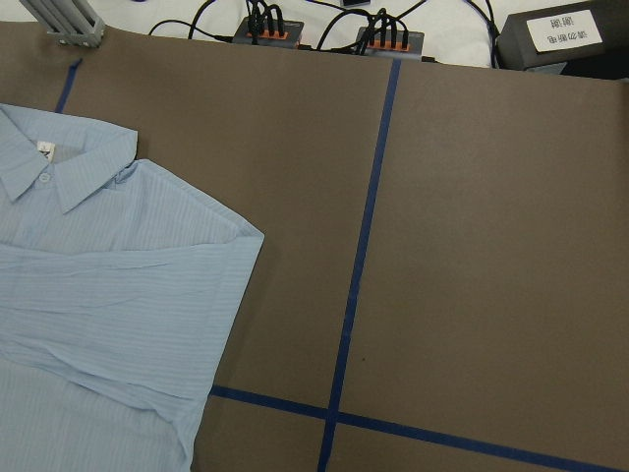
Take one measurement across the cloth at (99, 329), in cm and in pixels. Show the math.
Real span ≈ 31.0 cm
Opposite edges: (76, 451), (133, 162)
Span in the image = √((133 − 76)² + (451 − 162)²) = 295 px
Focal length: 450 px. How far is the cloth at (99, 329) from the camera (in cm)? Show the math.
Distance = focal length × real span ÷ span in the image = 450 × 31.0 ÷ 295 = 47.3 cm
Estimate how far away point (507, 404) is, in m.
0.423
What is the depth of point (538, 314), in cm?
44.3
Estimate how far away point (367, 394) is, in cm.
43.8
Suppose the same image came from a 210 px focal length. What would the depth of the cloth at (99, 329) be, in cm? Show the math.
Distance = focal length × real span ÷ span in the image = 210 × 31.0 ÷ 295 = 22.1 cm
